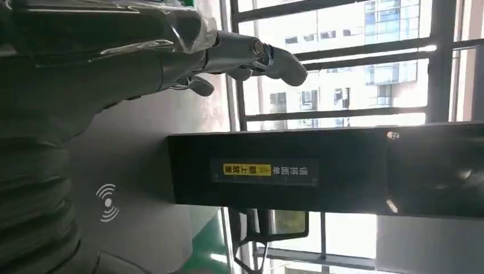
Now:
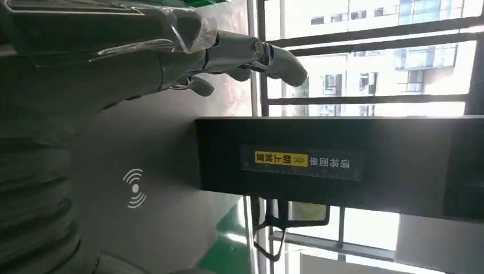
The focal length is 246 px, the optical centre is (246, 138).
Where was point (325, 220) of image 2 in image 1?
[305, 232]
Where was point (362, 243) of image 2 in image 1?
[343, 253]
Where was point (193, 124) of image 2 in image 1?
[166, 141]
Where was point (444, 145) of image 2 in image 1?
[384, 151]
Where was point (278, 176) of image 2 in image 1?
[246, 186]
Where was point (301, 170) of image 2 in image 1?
[265, 179]
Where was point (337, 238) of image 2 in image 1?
[319, 251]
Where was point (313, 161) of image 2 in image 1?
[275, 170]
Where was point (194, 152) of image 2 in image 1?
[167, 167]
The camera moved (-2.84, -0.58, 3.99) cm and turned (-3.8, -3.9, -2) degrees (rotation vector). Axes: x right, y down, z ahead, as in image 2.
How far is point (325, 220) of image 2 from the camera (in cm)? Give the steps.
Match in image 1: (305, 232)
Lens distortion: small
With the camera's turn undone = (305, 232) rotated by (3.8, 3.9, 2) degrees = (318, 218)
Shift in x = 318 - 325 = -7 px, too small to triangulate
Depth by eye: about 171.9 cm
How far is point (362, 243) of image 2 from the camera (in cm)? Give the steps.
Match in image 1: (343, 253)
Lens distortion: small
With the camera's turn undone = (343, 253) rotated by (3.8, 3.9, 2) degrees = (356, 240)
Shift in x = 356 - 362 = -6 px, too small to triangulate
Depth by eye: about 257.9 cm
